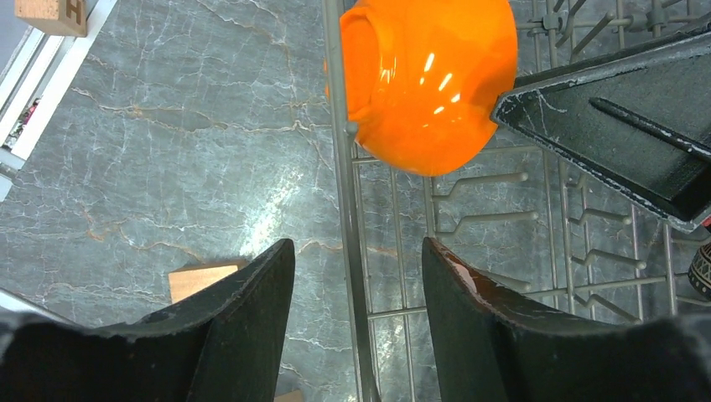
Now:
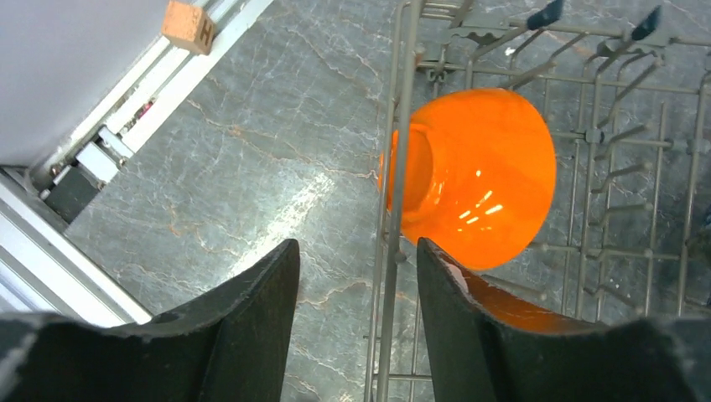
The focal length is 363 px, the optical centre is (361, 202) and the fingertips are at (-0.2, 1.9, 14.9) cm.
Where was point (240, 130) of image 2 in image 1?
[141, 109]
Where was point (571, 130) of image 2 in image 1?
[528, 19]
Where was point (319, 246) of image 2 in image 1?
[258, 215]
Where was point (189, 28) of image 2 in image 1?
[48, 5]
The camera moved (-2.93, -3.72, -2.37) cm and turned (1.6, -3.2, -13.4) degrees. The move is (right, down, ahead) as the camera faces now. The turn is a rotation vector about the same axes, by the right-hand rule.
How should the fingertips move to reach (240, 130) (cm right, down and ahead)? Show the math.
In image 1: (141, 109)
Lens distortion: small
Without the rotation = (141, 109) rotated by (-1.6, 3.2, 13.4) degrees = (194, 78)
Shift in y = 78 - 130 = -52 px
Pixels from centre = 78 - 202 = -124 px
Depth = (focal length * move down - pixels from centre * move ahead) / shift = (363 * (-3.72) - (-124) * (-2.37)) / (-52) = (-1350.36 - 293.88) / (-52) = -1644.24 / (-52) = 31.6 cm
Right of the camera = (x - centre x) * depth / focal length = (240 - 361) * 31.6 / 363 = -10.5 cm
Down from the camera = (y - centre y) * depth / focal length = (130 - 202) * 31.6 / 363 = -6.3 cm
From the fingertips = (right, down, depth) - fingertips = (-10.5, -6.3, 31.6) - (-0.2, 1.9, 14.9) = (-10.3, -8.2, 16.7) cm
Would the fingertips close on that exact spot? no
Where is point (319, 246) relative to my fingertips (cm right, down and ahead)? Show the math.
In image 1: (258, 215)
Lens distortion: small
Without the rotation = (258, 215) rotated by (-1.6, 3.2, 13.4) degrees = (278, 203)
Shift in y = 203 - 246 = -43 px
Pixels from centre = 203 - 202 = 1 px
Depth = (focal length * move down - pixels from centre * move ahead) / shift = (363 * (-3.72) - 1 * (-2.37)) / (-43) = (-1350.36 - (-2.37)) / (-43) = -1347.99 / (-43) = 31.3 cm
Right of the camera = (x - centre x) * depth / focal length = (319 - 361) * 31.3 / 363 = -3.6 cm
Down from the camera = (y - centre y) * depth / focal length = (246 - 202) * 31.3 / 363 = 3.8 cm
From the fingertips = (right, down, depth) - fingertips = (-3.6, 3.8, 31.3) - (-0.2, 1.9, 14.9) = (-3.4, 1.9, 16.4) cm
Would the fingertips close on that exact spot? no
